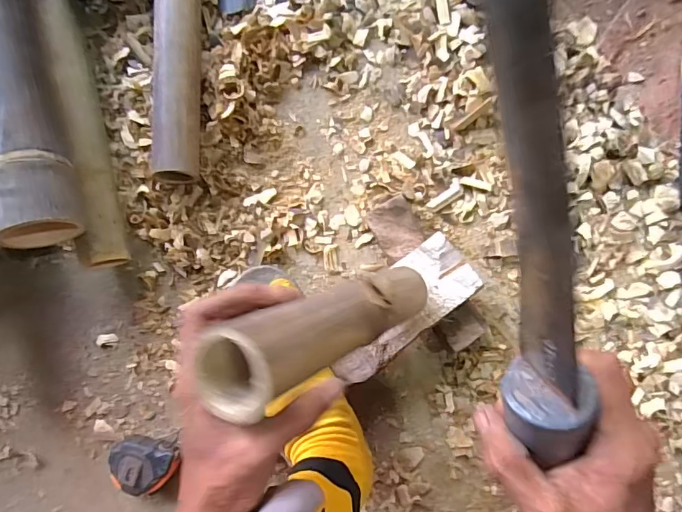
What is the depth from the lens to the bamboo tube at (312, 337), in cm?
33.9
